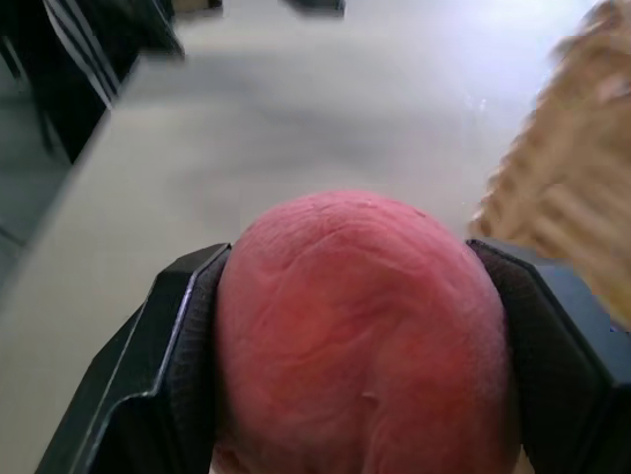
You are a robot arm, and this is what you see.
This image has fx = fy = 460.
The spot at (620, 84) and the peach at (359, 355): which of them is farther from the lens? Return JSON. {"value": "spot at (620, 84)"}
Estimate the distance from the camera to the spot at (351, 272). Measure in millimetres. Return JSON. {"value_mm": 67}
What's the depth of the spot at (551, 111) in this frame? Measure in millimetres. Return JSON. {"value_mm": 130}
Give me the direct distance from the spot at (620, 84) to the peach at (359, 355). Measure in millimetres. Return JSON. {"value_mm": 92}
